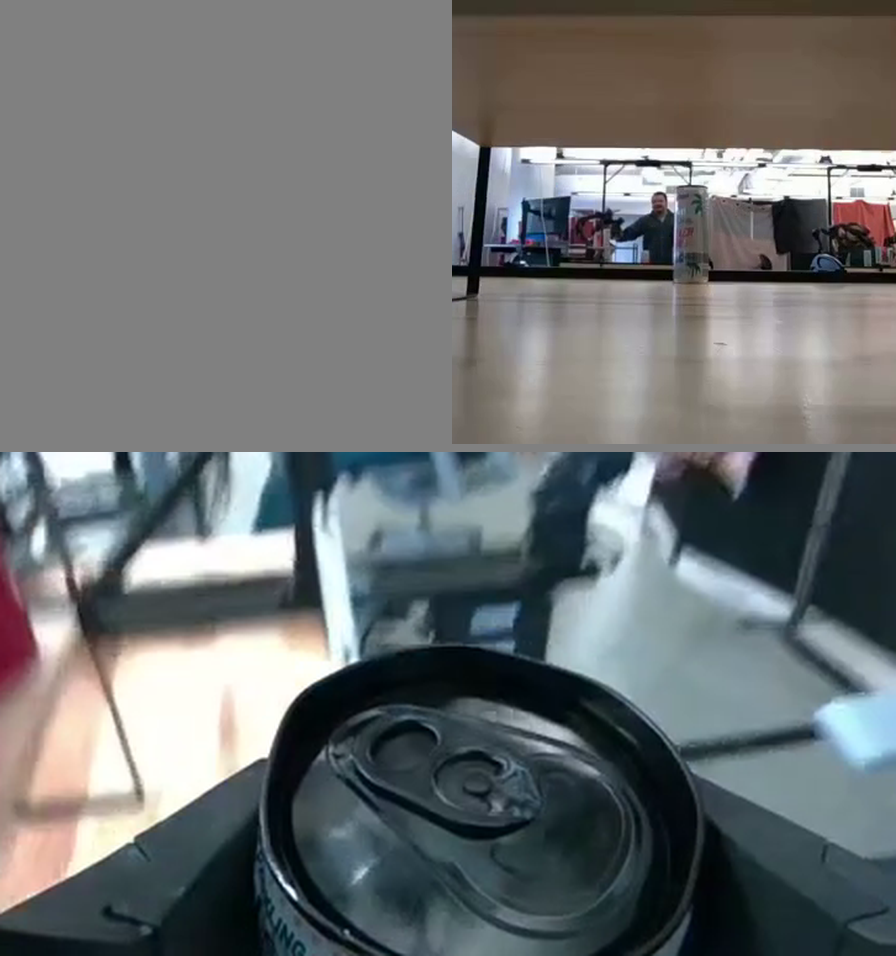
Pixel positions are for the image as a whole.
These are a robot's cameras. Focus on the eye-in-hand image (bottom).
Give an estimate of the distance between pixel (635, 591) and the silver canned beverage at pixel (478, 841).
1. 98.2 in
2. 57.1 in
1
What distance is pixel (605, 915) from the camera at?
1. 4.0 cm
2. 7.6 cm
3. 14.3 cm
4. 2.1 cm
2
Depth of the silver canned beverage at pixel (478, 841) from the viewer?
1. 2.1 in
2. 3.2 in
2
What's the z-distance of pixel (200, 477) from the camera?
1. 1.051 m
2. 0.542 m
2
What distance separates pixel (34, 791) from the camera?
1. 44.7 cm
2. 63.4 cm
1
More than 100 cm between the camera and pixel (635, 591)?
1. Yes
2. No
1
